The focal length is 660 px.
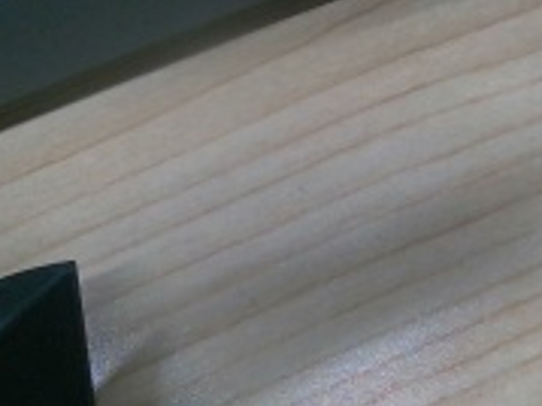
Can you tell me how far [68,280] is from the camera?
80 millimetres

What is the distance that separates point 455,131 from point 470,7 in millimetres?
34

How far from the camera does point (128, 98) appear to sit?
130 mm

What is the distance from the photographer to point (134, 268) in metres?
0.111

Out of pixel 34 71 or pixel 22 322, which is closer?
pixel 22 322

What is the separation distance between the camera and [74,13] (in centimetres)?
11.2

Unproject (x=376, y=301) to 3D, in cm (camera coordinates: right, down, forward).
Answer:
(1.7, 1.6, 10.5)

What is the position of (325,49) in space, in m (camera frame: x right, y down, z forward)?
(0.011, -0.031, 0.135)

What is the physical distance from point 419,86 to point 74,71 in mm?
64

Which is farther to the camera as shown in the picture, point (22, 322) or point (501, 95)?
point (501, 95)

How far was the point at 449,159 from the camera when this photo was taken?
11.9 centimetres

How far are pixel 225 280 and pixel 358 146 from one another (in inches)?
1.40

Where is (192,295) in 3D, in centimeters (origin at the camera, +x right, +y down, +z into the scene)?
(-1.3, 1.5, 10.8)

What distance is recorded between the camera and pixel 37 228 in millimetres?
116

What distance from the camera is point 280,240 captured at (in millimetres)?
112

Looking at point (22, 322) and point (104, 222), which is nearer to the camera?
point (22, 322)

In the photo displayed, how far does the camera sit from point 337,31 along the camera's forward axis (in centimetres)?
13.8

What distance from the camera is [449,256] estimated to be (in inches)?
4.28

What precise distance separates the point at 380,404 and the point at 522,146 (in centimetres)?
5.6

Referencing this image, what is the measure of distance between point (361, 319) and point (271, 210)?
0.025 meters

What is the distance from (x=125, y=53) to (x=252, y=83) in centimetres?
2.5
